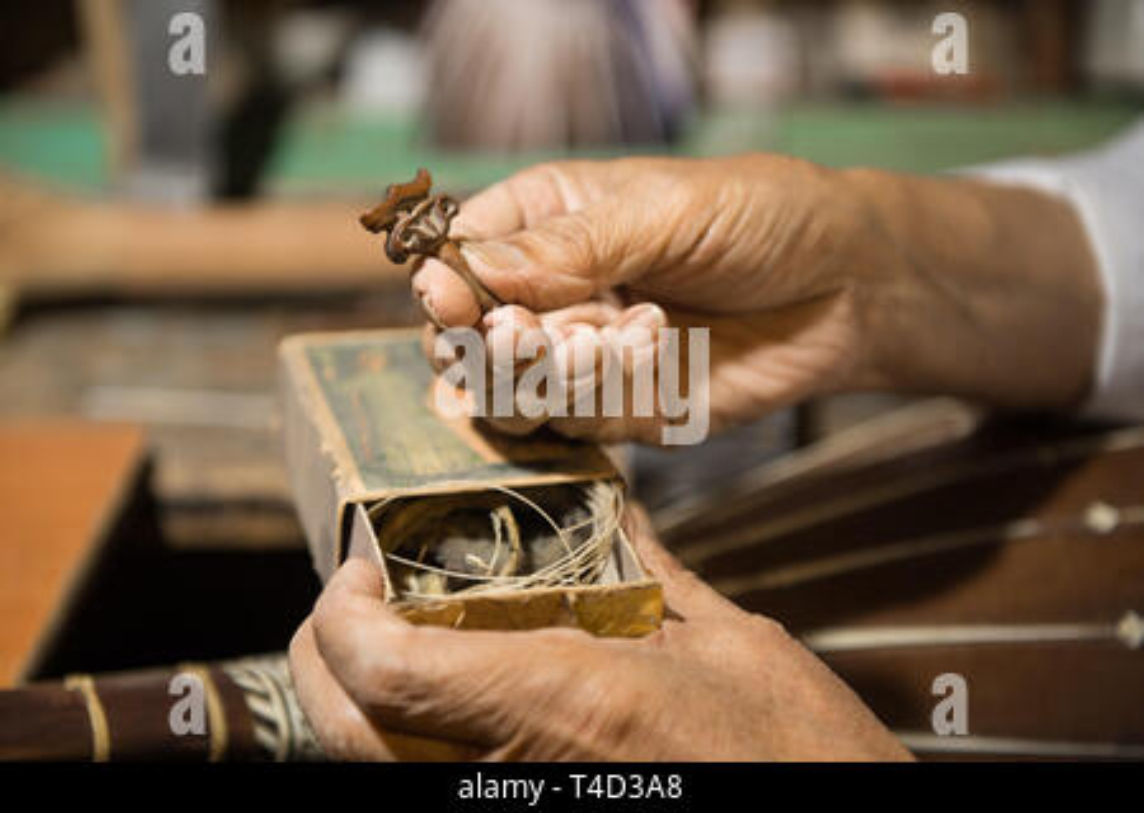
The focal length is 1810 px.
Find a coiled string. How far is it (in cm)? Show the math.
Location: (502, 539)
Edge pixels: (382, 552), (621, 532)
Size in the image = √((621 − 382)² + (552 − 532)²) = 240 px
Physical size ≈ 6.2 cm
Distance = focal length × physical size ÷ size in the image = 1810 × 6.2 ÷ 240 = 46.8 cm
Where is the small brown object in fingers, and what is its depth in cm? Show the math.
Location: (423, 232)
Edge pixels: (387, 189), (489, 308)
Size in the image = √((489 − 387)² + (308 − 189)²) = 157 px
Physical size ≈ 3.9 cm
Distance = focal length × physical size ÷ size in the image = 1810 × 3.9 ÷ 157 = 45.0 cm
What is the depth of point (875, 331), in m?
0.587
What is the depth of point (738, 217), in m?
0.521
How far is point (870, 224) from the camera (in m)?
0.566
